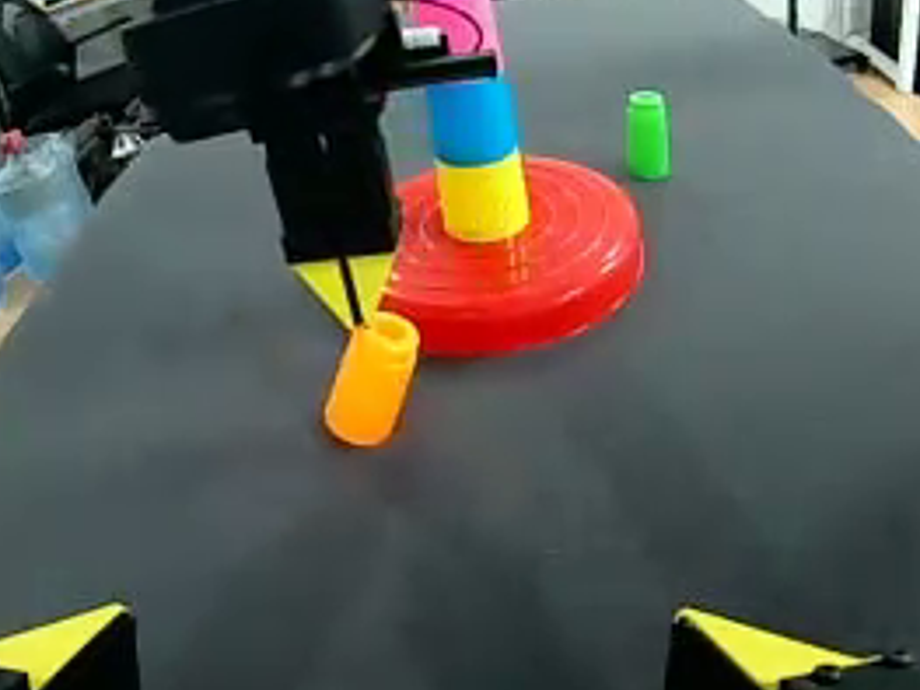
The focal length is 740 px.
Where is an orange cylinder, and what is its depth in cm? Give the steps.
Pixel: (376, 373)
Endpoints: (352, 442), (394, 315)
Size in pixels = √((394 − 352)² + (442 − 315)²) = 134 px
Physical size ≈ 5.9 cm
Distance = focal length × physical size / size in pixels = 740 × 5.9 / 134 = 32.6 cm
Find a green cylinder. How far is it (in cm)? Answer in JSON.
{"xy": [648, 106], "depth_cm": 43.4}
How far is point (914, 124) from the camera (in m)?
2.084
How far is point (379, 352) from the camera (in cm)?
31.3
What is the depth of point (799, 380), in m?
0.301
